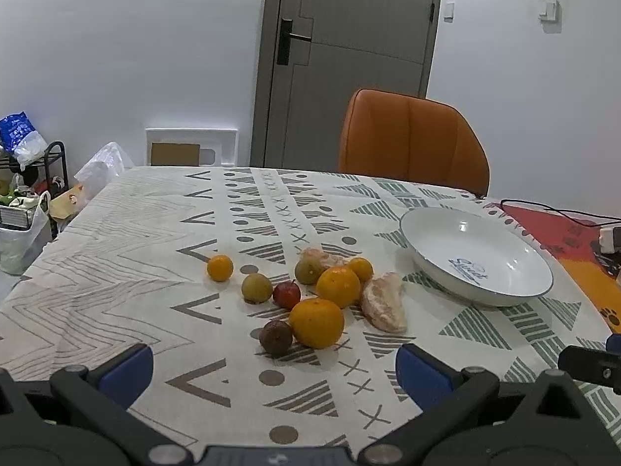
If a vertical crop line were drawn between the peeled pomelo segment and the dark brown fruit near 276,336, which side, right or left, should you keep to retain the peeled pomelo segment?
Right.
Suppose the peeled pomelo segment gets carried past the dark brown fruit near 276,336 to its far side. Would it go left or right across the image?
Left.
